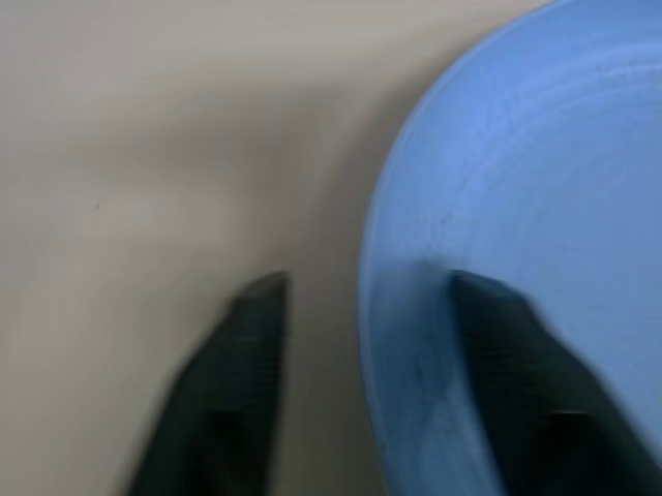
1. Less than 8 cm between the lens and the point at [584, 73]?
no
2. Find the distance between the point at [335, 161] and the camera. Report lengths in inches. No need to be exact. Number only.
5
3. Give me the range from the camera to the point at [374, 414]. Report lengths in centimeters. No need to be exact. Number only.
9
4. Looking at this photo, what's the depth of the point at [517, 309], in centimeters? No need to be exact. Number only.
8
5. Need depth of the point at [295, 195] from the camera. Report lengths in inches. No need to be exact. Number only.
5
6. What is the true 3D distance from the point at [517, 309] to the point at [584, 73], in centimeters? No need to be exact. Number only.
9
